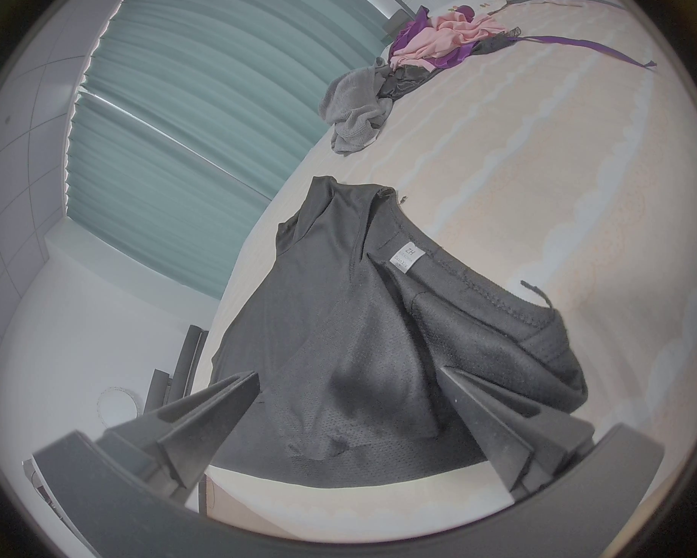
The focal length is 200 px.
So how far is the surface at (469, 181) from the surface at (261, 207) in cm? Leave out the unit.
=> 184
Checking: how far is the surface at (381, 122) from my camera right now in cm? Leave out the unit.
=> 32
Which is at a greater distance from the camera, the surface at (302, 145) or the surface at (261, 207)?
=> surface at (261, 207)
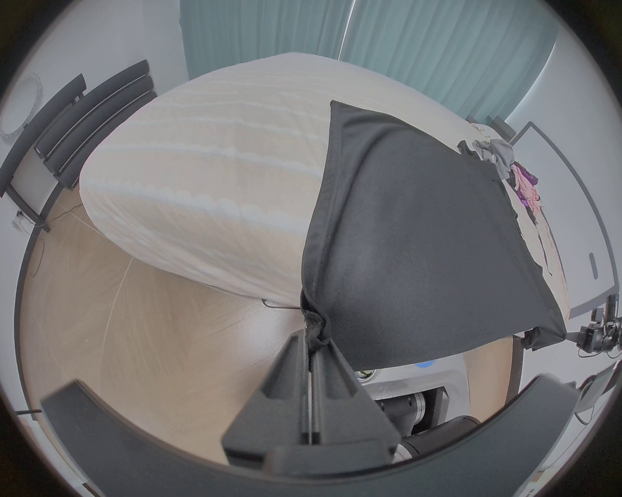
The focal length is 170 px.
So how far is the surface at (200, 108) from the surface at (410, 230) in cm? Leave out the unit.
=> 41
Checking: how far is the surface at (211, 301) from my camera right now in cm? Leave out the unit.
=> 49
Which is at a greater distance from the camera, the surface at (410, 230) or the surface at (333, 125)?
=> surface at (333, 125)
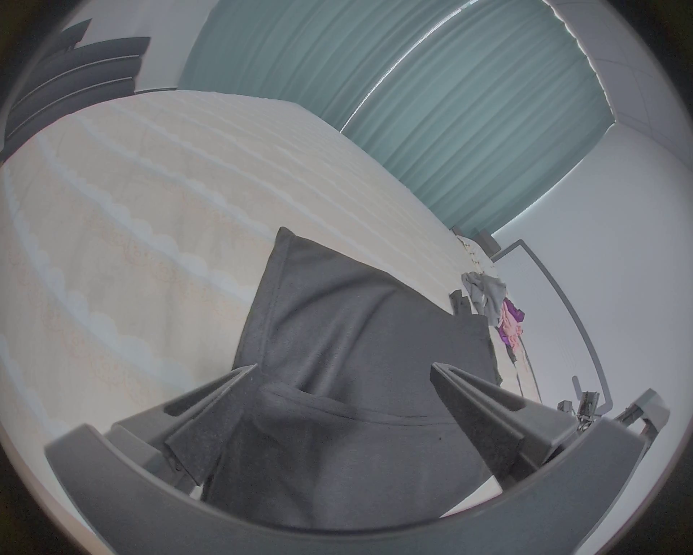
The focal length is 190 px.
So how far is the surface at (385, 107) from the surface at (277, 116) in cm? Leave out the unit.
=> 104
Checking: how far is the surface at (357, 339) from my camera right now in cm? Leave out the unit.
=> 18
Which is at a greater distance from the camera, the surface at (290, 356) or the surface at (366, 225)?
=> surface at (366, 225)
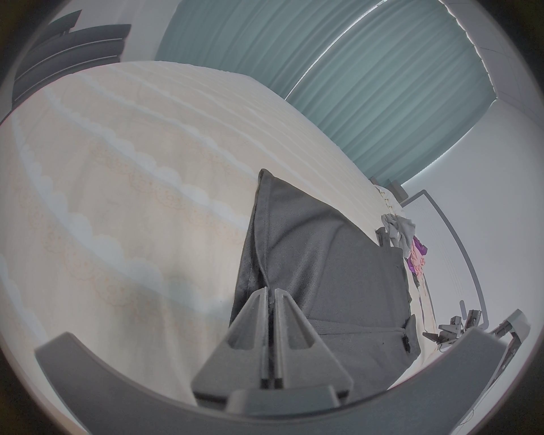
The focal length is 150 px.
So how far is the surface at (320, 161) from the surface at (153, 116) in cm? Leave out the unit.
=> 43
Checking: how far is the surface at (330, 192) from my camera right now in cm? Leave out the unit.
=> 33
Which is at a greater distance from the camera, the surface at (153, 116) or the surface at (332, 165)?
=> surface at (332, 165)
